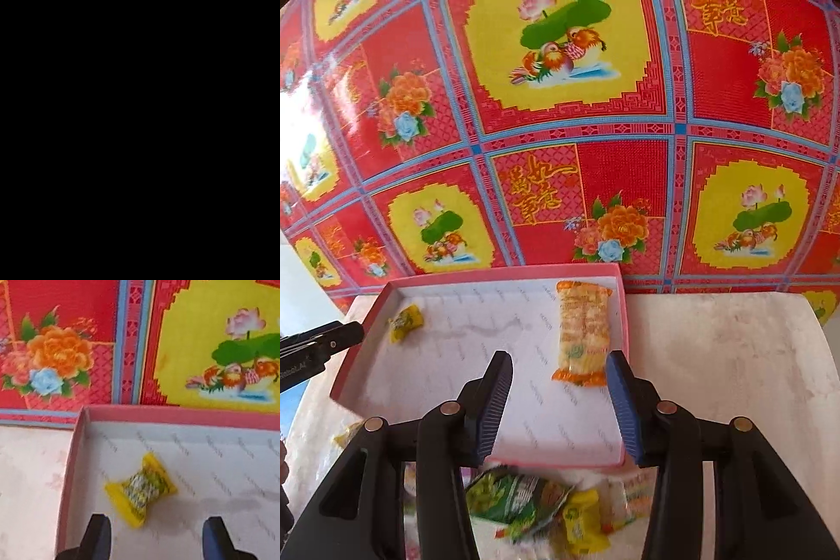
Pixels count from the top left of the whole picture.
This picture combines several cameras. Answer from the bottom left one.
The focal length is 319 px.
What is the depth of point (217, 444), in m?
0.249
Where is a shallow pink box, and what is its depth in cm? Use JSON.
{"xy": [70, 503], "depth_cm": 18.2}
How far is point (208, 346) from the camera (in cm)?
19.2
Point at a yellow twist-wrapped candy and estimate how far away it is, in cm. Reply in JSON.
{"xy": [140, 488], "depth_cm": 19.3}
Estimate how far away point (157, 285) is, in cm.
16.0
